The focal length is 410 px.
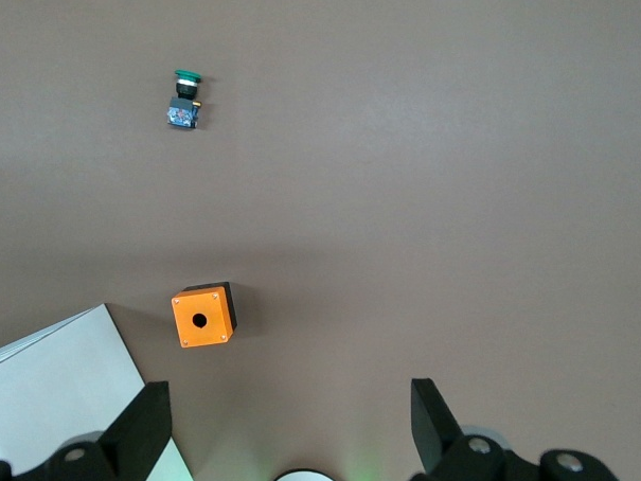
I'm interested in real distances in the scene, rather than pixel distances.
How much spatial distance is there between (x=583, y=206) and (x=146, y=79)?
687 mm

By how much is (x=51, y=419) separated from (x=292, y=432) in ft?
1.21

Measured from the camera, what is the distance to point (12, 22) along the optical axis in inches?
23.81

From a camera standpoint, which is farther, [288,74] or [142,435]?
[288,74]

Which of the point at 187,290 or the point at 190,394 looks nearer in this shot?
the point at 187,290

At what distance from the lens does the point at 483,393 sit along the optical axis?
67.4 cm

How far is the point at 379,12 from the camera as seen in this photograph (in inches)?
22.97

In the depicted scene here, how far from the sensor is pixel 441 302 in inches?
25.64

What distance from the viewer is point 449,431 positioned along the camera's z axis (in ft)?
0.38

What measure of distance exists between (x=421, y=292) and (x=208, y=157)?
0.39 metres

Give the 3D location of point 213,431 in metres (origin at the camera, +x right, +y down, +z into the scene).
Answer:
(-0.185, 0.331, 0.706)

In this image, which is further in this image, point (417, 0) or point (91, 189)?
point (91, 189)

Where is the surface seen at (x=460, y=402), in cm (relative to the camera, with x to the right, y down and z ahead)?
(23.2, 26.8, 67.8)

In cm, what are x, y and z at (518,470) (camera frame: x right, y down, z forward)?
(4.9, 5.7, 10.2)

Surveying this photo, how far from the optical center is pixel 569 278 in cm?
63.6

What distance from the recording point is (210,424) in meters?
0.70

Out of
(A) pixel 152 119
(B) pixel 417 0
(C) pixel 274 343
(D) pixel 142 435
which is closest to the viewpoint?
(D) pixel 142 435

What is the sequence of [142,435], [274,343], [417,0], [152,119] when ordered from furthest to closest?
[274,343] > [152,119] > [417,0] > [142,435]

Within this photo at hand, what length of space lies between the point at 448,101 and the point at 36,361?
64.8cm

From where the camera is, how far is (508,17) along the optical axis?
0.58 m

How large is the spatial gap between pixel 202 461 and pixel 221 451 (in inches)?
1.58

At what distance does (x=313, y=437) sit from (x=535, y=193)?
1.758ft

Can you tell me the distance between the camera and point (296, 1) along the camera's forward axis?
0.58 meters
